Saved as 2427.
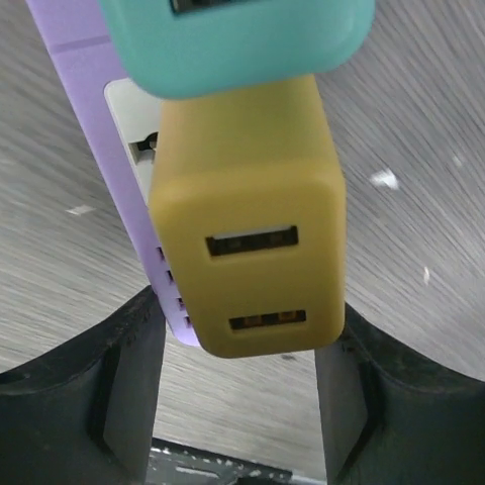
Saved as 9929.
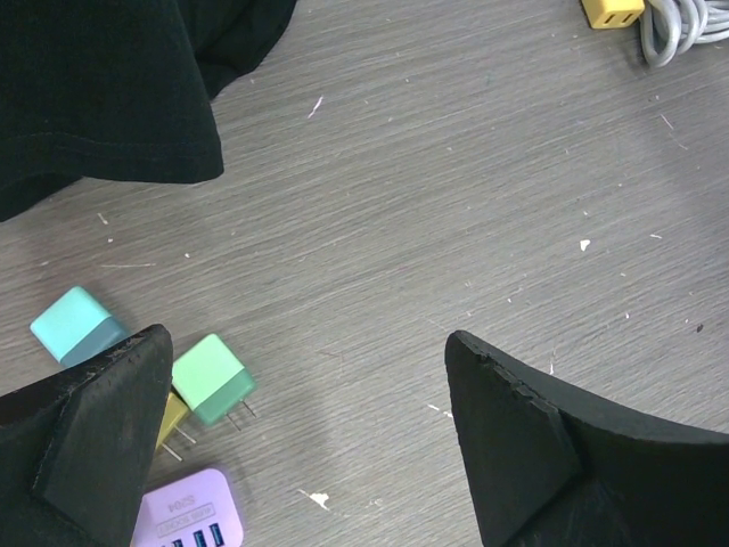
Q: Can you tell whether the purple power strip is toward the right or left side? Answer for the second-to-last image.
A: Left.
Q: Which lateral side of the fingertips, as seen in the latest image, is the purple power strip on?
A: Left.
